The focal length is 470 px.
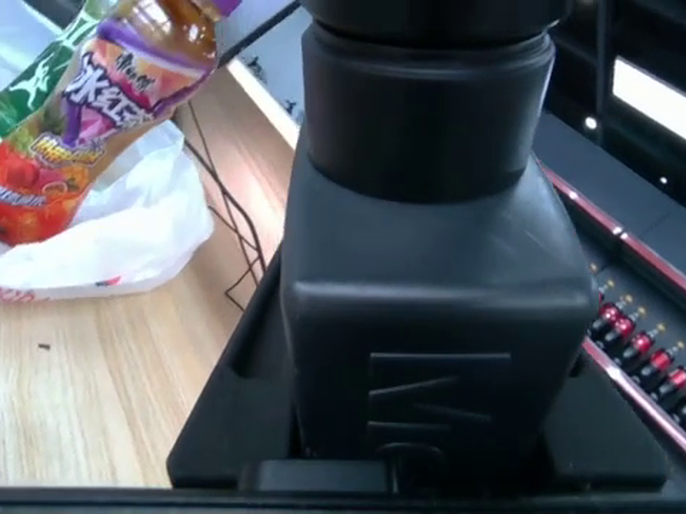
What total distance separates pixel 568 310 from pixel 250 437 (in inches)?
1.90

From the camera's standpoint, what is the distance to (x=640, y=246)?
190.7 centimetres

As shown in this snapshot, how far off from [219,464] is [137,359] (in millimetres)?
287

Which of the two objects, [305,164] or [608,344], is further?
[608,344]

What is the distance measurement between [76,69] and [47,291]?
0.131m

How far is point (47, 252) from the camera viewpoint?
0.240 metres

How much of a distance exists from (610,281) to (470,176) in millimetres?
2248

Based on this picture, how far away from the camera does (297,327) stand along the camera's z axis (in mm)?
54

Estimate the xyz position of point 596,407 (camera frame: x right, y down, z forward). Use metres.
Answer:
(0.041, 0.024, 0.075)

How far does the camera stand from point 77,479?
9.08 inches

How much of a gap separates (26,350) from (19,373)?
0.017m

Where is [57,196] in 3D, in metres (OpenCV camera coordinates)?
(-0.179, -0.038, 0.306)

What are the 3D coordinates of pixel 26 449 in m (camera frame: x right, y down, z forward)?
(-0.144, 0.088, 0.222)

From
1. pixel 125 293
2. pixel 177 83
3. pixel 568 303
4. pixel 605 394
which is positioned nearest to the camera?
pixel 568 303

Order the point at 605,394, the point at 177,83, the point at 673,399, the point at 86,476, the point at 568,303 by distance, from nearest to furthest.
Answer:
the point at 568,303 < the point at 605,394 < the point at 86,476 < the point at 177,83 < the point at 673,399

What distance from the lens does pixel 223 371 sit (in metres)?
0.082

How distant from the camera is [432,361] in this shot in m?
0.057

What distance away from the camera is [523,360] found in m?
0.057

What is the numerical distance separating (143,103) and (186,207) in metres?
0.081

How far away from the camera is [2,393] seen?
0.233 m

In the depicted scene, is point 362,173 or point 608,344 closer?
point 362,173

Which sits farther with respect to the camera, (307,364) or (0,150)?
(0,150)

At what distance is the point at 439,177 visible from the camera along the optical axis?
0.196 feet
